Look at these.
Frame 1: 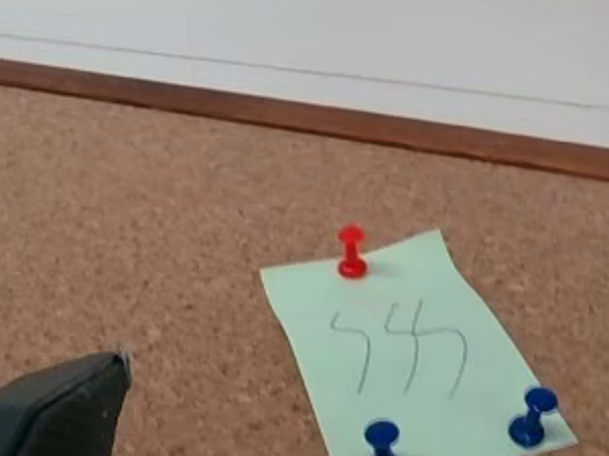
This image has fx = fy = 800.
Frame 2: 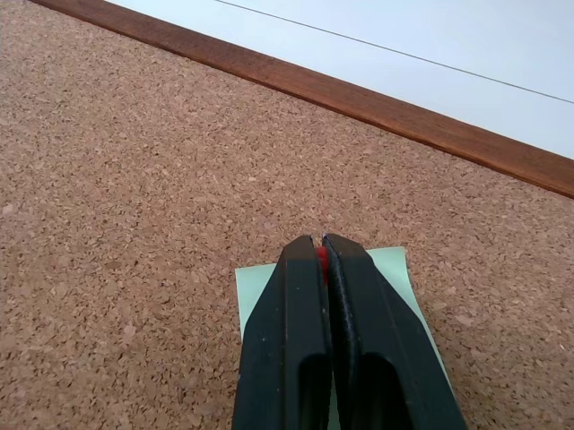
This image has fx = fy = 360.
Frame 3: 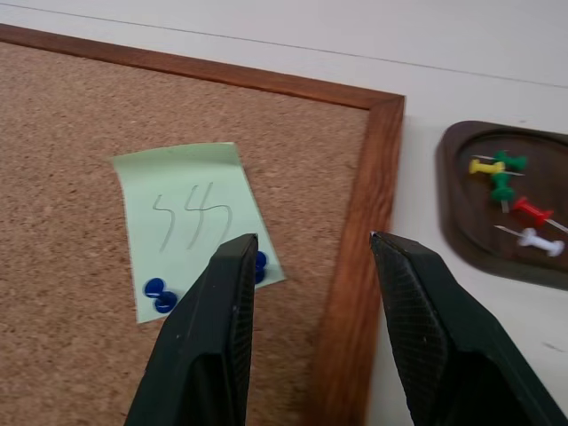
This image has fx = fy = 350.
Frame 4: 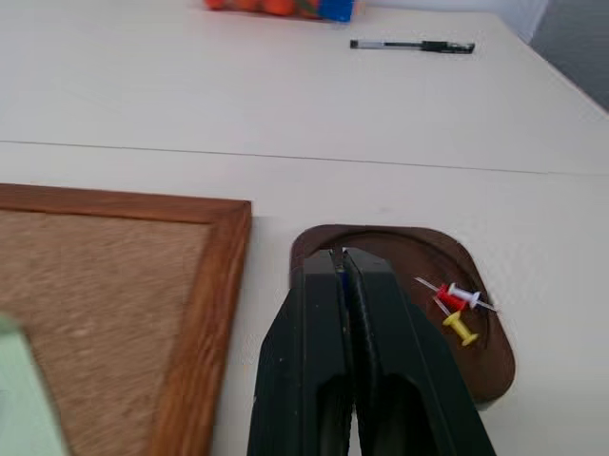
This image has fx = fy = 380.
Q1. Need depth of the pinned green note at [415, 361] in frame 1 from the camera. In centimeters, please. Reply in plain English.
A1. Depth: 18 centimetres.

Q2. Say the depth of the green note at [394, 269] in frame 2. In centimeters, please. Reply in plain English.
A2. About 11 centimetres from the camera.

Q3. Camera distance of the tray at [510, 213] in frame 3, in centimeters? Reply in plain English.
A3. 15 centimetres or so.

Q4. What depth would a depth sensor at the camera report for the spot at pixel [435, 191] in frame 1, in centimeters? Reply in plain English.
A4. Close to 24 centimetres.

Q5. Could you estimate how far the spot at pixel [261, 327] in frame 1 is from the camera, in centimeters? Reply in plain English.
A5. 19 centimetres from the camera.

